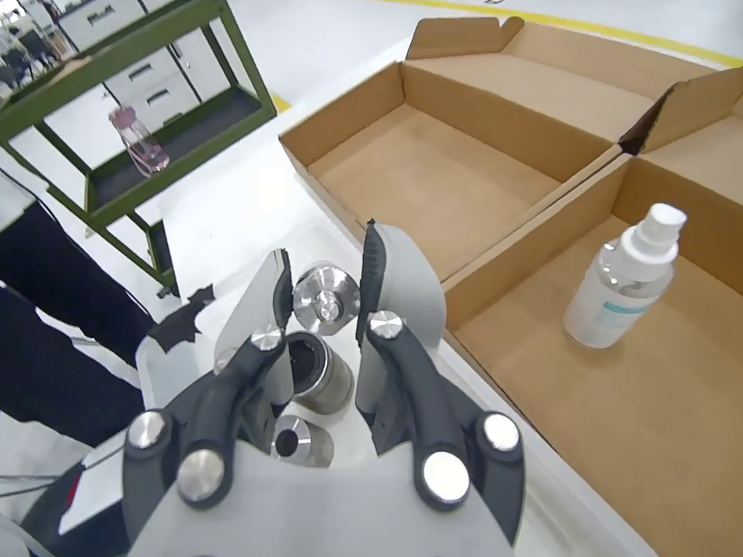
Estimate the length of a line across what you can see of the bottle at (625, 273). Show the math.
Actual size ≈ 3.8 cm
Edge pixels: (597, 255), (659, 296)
Size in the image = sqrt((659 - 597)^2 + (296 - 255)^2) = 74 px
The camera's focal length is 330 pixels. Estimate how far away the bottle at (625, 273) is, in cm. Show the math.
Depth = focal length * actual size / size in the image = 330 * 3.8 / 74 = 16.9 cm
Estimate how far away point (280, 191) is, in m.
0.495
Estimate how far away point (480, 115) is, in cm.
38.1
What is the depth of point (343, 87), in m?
0.606
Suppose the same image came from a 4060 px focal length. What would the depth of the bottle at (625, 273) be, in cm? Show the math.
Depth = focal length * actual size / size in the image = 4060 * 3.8 / 74 = 208.5 cm
